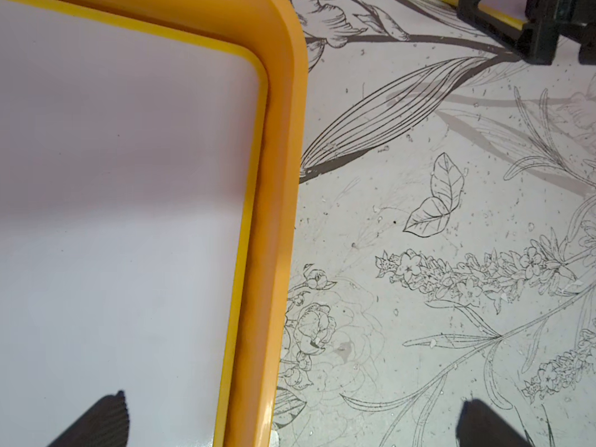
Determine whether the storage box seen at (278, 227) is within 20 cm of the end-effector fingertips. yes
